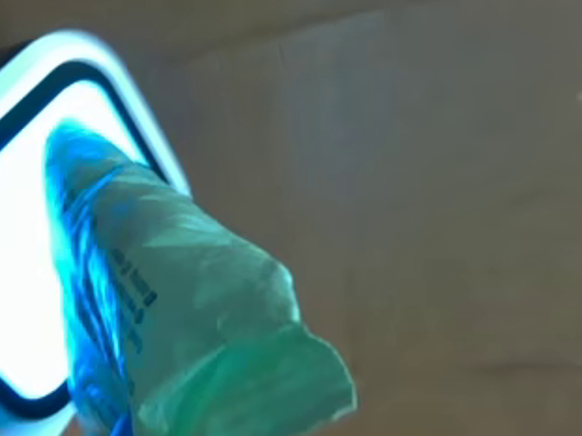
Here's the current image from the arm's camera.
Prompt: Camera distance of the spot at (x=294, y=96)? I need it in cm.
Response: It's 23 cm away.

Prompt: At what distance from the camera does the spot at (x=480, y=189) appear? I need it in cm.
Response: Its depth is about 22 cm.

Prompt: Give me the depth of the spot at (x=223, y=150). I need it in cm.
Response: It's 24 cm away.

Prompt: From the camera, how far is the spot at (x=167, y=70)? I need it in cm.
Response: About 24 cm.

